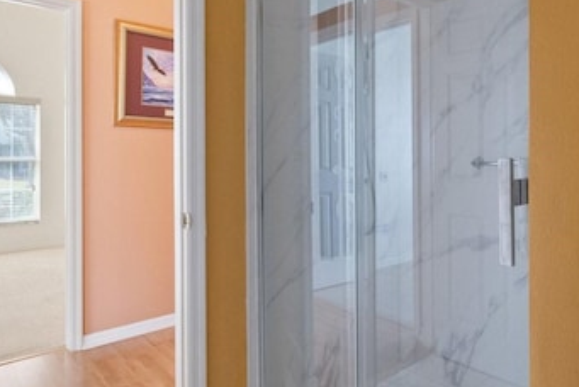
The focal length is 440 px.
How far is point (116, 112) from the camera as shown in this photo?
3103 mm

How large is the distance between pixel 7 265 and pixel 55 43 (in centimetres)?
272

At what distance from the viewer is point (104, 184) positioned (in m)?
3.07

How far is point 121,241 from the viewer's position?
3.14 m

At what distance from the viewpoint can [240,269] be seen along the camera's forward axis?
1807 millimetres

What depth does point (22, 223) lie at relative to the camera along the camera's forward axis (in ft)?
20.7

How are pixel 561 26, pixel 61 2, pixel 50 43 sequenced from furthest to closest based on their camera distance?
pixel 50 43 → pixel 61 2 → pixel 561 26

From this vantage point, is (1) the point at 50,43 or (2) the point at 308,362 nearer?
(2) the point at 308,362

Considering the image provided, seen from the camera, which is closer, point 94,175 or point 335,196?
point 335,196

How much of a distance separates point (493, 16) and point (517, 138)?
55 centimetres

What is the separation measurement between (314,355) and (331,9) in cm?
138

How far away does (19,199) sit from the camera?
633 cm

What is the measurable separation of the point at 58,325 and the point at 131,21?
210 centimetres

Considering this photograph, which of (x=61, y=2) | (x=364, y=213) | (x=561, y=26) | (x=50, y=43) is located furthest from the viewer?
(x=50, y=43)

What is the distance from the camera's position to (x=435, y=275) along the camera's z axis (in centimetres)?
204

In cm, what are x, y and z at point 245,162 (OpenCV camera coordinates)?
(-15, -13, 178)

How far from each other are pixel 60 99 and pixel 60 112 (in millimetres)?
182

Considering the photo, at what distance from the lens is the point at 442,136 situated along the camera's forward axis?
1.94m

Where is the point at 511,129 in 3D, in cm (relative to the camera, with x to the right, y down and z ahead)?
(89, -25, 161)

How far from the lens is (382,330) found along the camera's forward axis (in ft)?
6.25

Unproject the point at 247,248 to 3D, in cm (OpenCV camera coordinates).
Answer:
(-14, 21, 181)

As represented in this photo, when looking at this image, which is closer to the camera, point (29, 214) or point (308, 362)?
point (308, 362)

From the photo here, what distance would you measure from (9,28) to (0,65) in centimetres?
46
